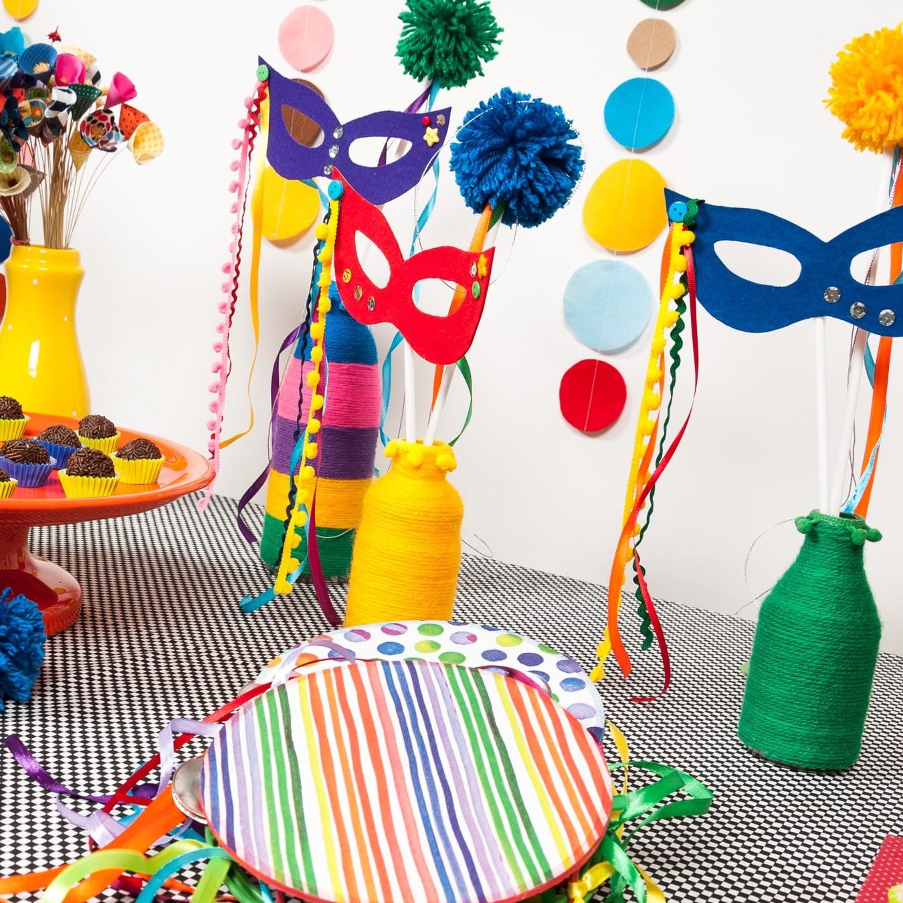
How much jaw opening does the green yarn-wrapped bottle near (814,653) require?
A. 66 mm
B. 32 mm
A.

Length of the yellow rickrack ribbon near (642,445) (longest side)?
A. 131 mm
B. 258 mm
B.

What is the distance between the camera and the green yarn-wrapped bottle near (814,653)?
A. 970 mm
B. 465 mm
A.

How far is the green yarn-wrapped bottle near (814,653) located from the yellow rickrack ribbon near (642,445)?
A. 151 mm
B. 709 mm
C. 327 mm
A.

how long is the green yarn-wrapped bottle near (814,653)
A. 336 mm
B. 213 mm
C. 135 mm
C.

